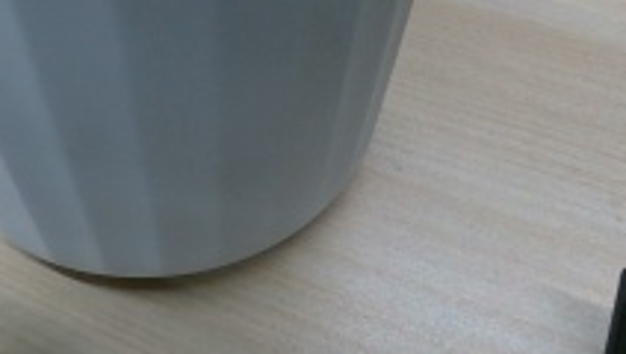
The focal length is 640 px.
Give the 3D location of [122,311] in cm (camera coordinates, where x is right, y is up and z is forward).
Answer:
(-3.1, -2.2, 10.2)

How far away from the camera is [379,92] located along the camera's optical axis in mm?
100

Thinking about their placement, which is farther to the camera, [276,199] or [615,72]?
[615,72]

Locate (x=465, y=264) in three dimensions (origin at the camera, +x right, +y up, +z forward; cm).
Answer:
(2.6, -1.5, 11.5)

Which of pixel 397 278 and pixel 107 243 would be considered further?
pixel 397 278

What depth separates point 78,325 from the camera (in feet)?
0.33

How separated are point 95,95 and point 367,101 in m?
0.04

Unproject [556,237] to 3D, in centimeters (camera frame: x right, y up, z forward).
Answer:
(4.3, -1.1, 12.0)

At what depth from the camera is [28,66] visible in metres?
0.06

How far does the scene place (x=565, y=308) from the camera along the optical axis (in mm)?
111

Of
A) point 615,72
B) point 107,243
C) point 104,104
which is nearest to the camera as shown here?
point 104,104

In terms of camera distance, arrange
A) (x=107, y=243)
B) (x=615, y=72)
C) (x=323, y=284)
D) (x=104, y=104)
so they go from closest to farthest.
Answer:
(x=104, y=104), (x=107, y=243), (x=323, y=284), (x=615, y=72)

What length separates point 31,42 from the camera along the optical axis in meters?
0.06

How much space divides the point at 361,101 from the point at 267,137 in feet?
0.06

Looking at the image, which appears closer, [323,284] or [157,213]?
[157,213]

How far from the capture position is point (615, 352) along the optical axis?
3.37 inches

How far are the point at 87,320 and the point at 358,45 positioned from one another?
0.06 meters

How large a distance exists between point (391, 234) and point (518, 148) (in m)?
0.03

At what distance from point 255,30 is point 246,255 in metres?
0.04

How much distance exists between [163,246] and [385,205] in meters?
0.05

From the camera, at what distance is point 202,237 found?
9.1 centimetres

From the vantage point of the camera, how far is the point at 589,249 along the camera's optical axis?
119mm

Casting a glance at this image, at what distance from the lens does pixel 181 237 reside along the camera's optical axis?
8.9 centimetres
